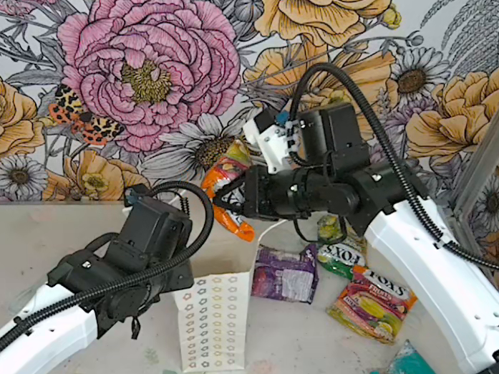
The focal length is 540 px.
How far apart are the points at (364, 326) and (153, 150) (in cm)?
55.4
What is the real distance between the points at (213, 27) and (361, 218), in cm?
54.1
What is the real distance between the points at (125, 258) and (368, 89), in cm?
68.4
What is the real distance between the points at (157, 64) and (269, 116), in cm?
37.2
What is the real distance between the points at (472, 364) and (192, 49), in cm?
72.9
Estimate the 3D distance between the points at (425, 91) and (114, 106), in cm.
60.8
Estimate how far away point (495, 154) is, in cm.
114.3
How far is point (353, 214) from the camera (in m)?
0.589
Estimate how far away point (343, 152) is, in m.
0.619
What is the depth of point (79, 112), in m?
1.090
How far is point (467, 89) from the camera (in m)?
1.055
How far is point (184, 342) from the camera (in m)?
0.892
